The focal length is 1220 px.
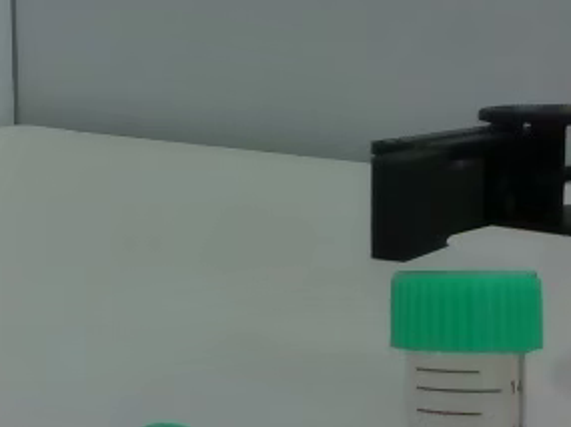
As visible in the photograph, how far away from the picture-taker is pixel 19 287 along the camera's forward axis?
24.22 inches

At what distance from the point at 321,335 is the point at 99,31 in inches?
12.24

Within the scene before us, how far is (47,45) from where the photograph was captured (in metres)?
0.816

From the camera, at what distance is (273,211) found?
730 mm

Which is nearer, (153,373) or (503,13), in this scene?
(153,373)

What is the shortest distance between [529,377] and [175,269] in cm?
18.9

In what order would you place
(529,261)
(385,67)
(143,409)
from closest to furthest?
(143,409) < (529,261) < (385,67)

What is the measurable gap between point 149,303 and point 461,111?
286 millimetres

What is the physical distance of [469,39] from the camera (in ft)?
2.576

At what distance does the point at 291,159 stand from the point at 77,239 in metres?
0.188

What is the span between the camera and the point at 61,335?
57.5cm

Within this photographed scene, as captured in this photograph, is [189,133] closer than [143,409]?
No

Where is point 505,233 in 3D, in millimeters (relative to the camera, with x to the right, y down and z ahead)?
(127, 12, 728)

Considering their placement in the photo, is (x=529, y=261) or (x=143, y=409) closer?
(x=143, y=409)

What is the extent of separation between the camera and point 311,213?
73.2cm

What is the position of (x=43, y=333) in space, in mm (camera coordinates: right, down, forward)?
(-115, 58, 574)

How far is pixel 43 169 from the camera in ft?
2.485

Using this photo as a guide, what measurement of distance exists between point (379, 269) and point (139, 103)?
0.241m

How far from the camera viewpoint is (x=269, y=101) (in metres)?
0.815

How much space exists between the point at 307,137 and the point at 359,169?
0.045 m

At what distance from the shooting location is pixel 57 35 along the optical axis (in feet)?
2.667

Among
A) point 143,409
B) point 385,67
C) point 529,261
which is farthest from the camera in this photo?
point 385,67

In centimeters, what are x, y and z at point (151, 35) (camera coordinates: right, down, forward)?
(-8.9, -11.8, 80.6)
